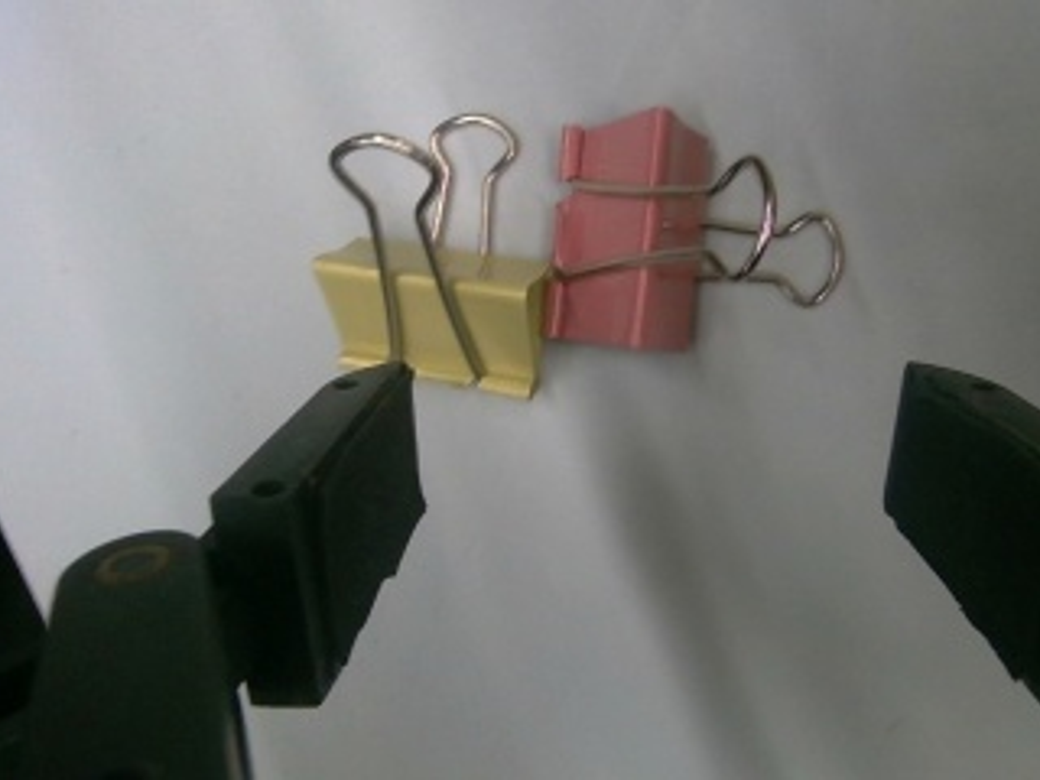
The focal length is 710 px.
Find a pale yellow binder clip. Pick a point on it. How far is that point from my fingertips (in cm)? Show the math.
Where the fingertips would meet: pixel (652, 431), depth ≈ 11.2 cm
Pale yellow binder clip: pixel (446, 320), depth ≈ 13.2 cm
Forward = object depth - fingertip depth = 13.2 - 11.2 = 2.0 cm
Right of the fingertips ≈ -3.7 cm
Down from the fingertips ≈ -2.0 cm
Total distance = √(forward² + right² + down²) = √(2.0² + (-3.7)² + (-2.0)²) = 4.7 cm
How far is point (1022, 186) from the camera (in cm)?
13.3
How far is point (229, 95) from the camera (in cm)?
15.3
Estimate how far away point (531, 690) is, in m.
0.15
